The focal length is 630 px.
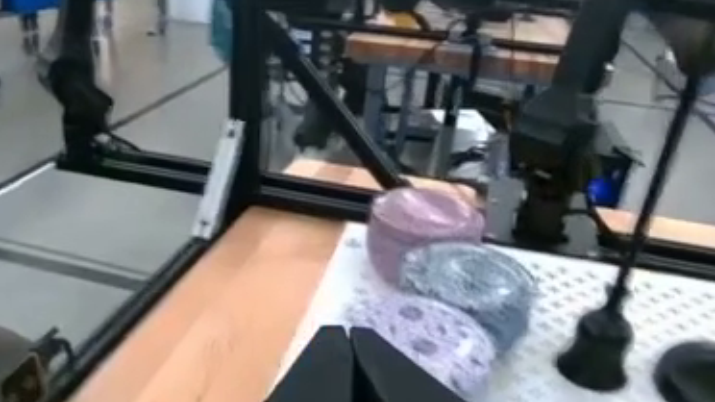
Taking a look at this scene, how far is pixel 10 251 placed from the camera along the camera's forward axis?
2136 millimetres

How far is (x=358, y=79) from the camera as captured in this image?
207.7 centimetres

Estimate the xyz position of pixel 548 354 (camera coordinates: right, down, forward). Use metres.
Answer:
(0.091, 0.075, 0.307)

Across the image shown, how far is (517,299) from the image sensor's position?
0.28 meters

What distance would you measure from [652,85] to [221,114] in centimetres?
317.8

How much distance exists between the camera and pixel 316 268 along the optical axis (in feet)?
2.18

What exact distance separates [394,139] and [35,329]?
1.91m

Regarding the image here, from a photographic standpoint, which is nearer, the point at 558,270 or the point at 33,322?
the point at 558,270

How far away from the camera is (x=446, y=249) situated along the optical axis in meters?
0.31

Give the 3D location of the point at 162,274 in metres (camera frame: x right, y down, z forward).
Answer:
(-0.199, 0.074, 0.615)

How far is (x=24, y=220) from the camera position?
7.751ft

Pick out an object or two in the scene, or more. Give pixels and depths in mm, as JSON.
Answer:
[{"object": "pucks", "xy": [452, 281], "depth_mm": 285}]

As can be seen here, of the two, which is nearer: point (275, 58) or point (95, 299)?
point (275, 58)

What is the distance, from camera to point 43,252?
7.036ft

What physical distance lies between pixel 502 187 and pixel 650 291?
0.48 m

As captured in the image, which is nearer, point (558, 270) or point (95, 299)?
point (558, 270)

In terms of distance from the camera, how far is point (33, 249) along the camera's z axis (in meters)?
2.17

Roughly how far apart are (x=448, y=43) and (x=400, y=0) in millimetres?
1592
